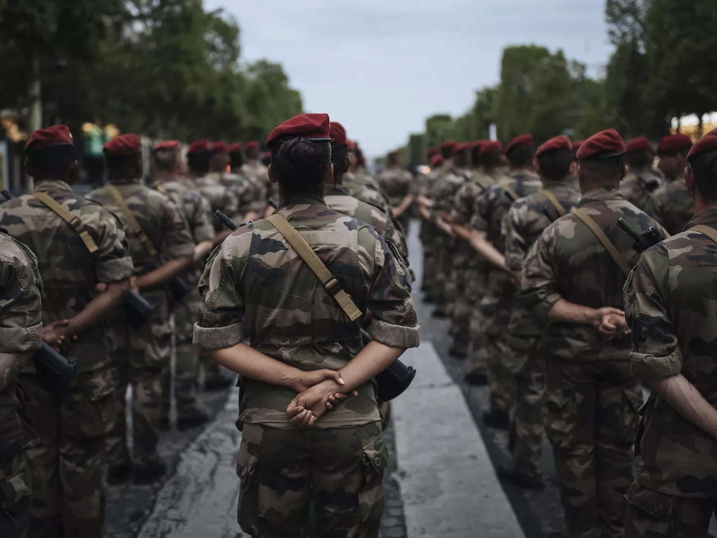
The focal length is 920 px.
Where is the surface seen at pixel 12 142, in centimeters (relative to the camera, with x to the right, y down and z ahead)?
(-1473, -538, 3861)

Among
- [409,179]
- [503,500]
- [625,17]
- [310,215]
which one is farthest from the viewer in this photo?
[625,17]

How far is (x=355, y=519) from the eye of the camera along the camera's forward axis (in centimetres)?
354

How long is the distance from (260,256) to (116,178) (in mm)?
3335

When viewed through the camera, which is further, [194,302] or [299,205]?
[194,302]

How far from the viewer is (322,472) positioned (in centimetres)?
352

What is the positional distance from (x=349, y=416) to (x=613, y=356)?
1.95m

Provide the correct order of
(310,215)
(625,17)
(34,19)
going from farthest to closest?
(625,17) > (34,19) > (310,215)

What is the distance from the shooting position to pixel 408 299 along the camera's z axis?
3.61 meters

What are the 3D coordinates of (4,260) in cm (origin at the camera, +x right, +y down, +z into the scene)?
(-143, -3, 367)

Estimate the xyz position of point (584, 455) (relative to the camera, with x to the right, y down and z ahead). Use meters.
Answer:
(1.23, 1.01, 5.00)

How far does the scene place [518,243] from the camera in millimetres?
6058

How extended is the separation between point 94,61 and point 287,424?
28268 mm

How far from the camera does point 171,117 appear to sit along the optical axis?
4766cm

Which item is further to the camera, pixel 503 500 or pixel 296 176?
pixel 503 500

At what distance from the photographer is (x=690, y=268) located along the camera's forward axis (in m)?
3.51

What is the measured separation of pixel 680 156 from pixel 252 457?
6.06 metres

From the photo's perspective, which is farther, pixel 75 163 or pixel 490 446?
pixel 490 446

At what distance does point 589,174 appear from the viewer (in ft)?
16.5

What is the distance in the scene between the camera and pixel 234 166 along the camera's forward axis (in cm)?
1205

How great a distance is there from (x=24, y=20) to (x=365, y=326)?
2345 centimetres

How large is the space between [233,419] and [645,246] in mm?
4750

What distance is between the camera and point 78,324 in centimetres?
499
